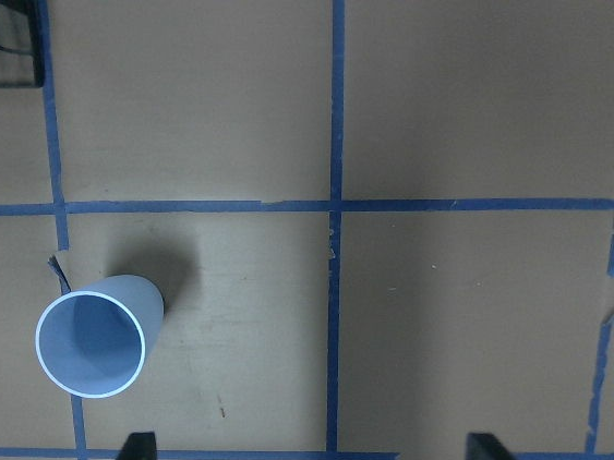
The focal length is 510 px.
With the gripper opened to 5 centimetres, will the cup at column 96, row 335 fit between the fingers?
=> no
